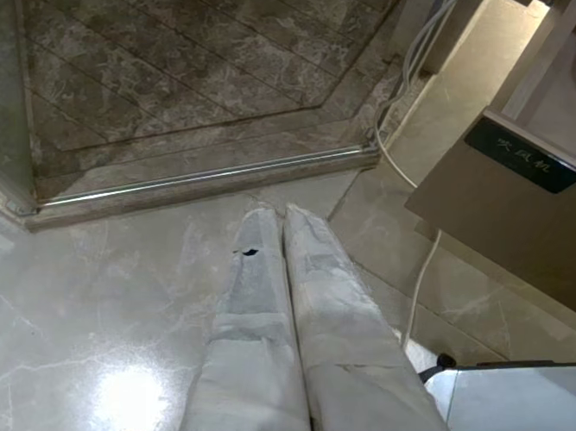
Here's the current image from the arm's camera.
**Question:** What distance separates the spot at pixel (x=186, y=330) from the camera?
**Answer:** Around 88.0cm.

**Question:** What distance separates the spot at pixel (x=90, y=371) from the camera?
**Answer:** Around 84.7cm.

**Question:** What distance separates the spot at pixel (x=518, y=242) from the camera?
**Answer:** Around 66.8cm.

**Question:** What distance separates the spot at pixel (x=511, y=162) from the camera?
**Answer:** Around 54.5cm.

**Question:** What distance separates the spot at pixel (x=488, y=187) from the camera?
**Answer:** Around 60.9cm.

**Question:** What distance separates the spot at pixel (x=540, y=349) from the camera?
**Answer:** Around 90.8cm.

